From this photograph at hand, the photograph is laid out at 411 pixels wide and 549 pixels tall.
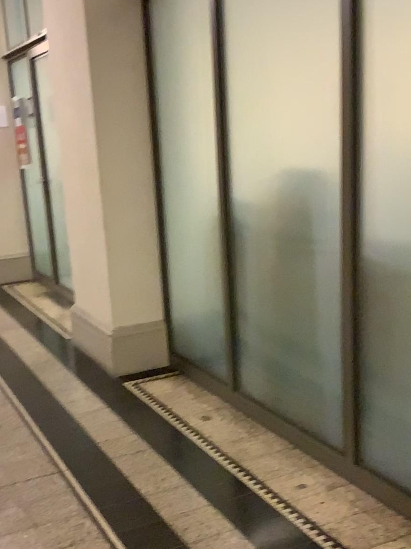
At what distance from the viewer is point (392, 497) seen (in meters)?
2.75

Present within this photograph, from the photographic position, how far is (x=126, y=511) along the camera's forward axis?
112 inches

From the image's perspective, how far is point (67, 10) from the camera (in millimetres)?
4135

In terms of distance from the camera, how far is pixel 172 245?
4.32m

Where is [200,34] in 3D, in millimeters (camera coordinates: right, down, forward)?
(-28, -1148, 3634)

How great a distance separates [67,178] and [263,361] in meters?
1.75

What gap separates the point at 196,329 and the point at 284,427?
944 mm

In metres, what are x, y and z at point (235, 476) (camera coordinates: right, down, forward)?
(0.12, 0.84, 3.09)

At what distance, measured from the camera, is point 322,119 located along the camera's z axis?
2852 mm

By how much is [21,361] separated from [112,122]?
166 centimetres

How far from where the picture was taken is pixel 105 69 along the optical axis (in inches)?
165

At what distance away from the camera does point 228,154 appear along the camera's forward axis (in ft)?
11.7

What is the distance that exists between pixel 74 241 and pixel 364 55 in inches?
95.9

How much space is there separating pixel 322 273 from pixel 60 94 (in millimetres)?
2177

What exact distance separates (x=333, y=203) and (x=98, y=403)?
187cm

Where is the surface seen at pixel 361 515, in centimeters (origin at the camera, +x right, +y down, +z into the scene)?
(57, 88, 273)

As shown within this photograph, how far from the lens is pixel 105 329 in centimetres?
449

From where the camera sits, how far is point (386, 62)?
2.53 metres
